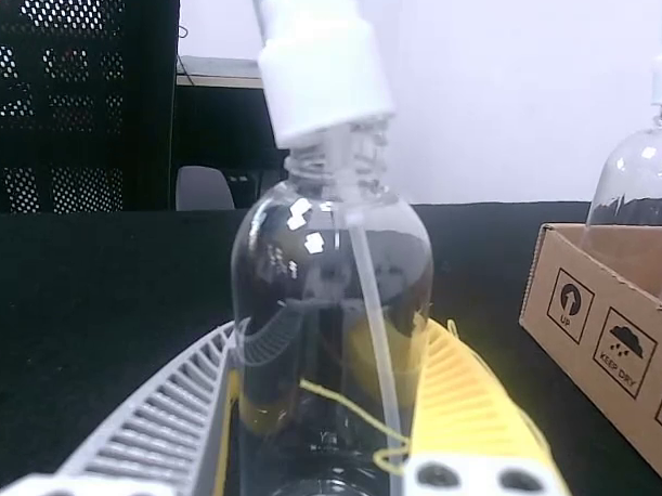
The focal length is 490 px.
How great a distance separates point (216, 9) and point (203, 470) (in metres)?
1.72

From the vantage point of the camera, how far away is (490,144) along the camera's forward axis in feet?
3.02

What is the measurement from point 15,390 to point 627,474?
238mm

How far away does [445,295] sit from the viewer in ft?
0.97

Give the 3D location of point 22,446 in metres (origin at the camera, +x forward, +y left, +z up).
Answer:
(0.175, 0.111, -0.071)

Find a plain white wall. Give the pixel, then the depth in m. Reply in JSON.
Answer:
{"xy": [504, 83], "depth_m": 0.863}

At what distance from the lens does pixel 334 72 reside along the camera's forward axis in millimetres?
83

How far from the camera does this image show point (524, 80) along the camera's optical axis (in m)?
0.82

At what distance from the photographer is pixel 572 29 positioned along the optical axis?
719 millimetres

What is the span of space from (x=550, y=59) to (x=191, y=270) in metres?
0.69

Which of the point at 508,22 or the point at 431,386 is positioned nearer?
the point at 431,386

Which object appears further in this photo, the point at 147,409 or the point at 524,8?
the point at 524,8

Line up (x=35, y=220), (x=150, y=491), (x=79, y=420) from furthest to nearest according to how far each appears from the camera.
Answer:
(x=35, y=220), (x=79, y=420), (x=150, y=491)

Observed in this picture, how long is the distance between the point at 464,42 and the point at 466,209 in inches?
25.67

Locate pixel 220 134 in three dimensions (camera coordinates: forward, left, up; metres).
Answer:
(1.480, 0.335, 0.343)

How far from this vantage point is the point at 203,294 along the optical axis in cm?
27.9

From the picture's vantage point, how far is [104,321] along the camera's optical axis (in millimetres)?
249

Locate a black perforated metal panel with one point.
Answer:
(76,94)

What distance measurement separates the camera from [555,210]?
1.469 ft
